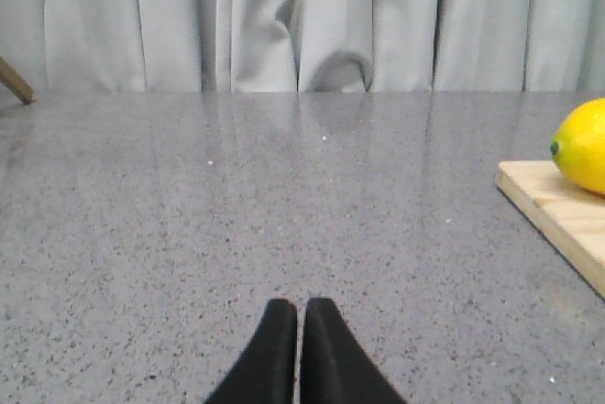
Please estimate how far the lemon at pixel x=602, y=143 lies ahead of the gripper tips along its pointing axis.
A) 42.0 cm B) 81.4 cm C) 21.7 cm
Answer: C
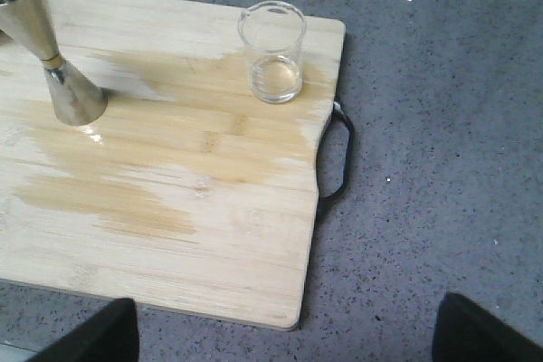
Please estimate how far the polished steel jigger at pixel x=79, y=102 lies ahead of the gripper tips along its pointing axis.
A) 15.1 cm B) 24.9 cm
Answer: B
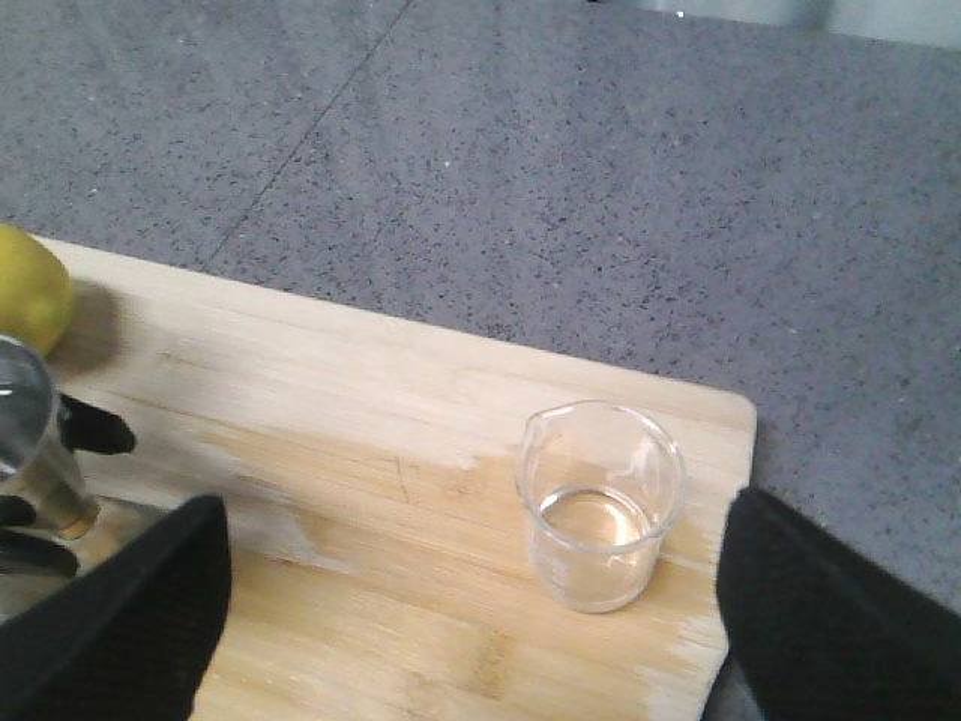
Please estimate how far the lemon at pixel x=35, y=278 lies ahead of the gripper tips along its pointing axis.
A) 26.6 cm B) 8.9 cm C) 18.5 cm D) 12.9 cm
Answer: C
